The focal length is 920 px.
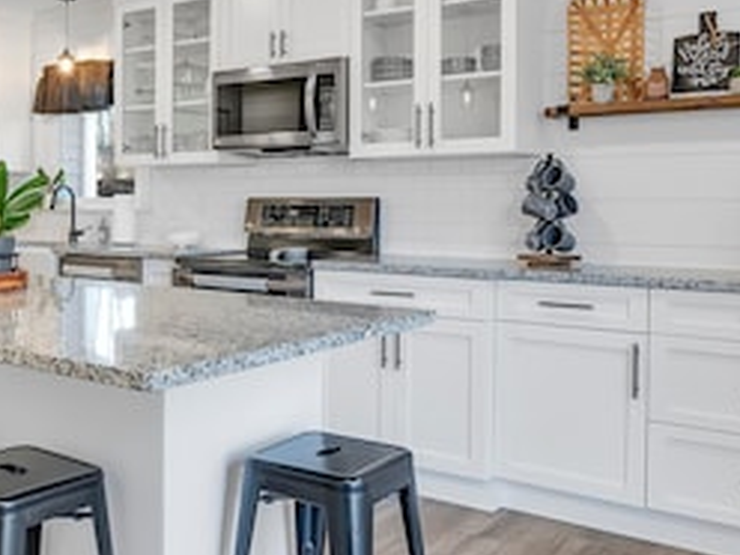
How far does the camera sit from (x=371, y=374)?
381 cm

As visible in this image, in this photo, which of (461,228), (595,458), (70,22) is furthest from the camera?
(70,22)

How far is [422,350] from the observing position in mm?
3715

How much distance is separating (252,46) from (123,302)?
2.22m

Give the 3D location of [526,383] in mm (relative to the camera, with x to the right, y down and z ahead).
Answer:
(548, 378, 3563)

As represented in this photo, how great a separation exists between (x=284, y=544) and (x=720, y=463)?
1.64 m

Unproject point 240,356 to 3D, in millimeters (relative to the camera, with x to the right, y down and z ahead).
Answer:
(-244, 142, 1683)

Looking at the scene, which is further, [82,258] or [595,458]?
[82,258]

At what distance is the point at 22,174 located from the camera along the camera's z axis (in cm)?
556

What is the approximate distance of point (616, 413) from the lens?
341 cm

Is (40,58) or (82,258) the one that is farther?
(40,58)

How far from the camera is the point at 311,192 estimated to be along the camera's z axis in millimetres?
4575

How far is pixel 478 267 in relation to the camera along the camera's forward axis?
3.67 metres

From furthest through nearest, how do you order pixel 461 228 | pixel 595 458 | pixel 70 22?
pixel 70 22 → pixel 461 228 → pixel 595 458

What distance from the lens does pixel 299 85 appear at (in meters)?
4.16

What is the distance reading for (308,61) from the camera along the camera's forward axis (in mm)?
4160

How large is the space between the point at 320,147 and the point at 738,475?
205 centimetres

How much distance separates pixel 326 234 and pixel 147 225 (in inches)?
50.6

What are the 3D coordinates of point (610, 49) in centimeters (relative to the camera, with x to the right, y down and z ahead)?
(95, -94, 389)

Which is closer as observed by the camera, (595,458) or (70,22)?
(595,458)

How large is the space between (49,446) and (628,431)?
6.86 feet

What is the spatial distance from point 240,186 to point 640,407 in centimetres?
232

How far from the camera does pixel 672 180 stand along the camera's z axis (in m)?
3.84
